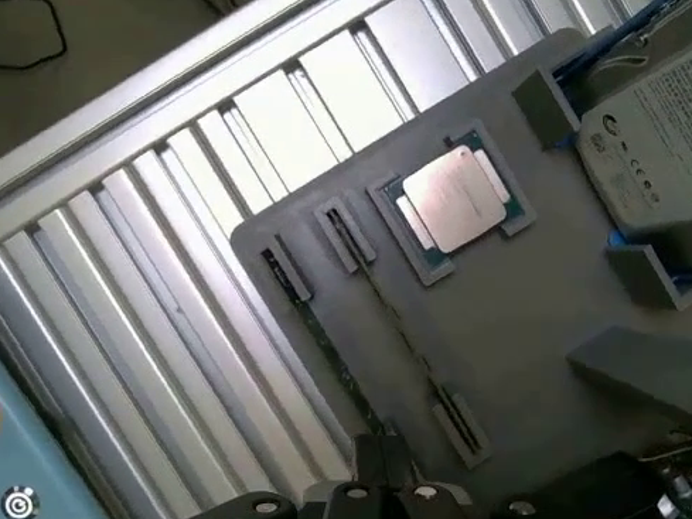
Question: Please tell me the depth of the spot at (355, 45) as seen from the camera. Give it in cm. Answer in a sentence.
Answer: The camera is 29.2 cm from the spot at (355, 45).

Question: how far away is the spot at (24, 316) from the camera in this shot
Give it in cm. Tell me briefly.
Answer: Looks like 28.9 cm.

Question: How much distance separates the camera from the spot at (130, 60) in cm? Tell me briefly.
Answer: 112.5 cm, roughly.

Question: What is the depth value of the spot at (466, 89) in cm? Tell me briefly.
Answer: About 28.5 cm from the camera.

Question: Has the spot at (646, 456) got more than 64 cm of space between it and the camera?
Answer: no

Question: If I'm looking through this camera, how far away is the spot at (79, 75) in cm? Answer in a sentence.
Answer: Its depth is about 112.5 cm.

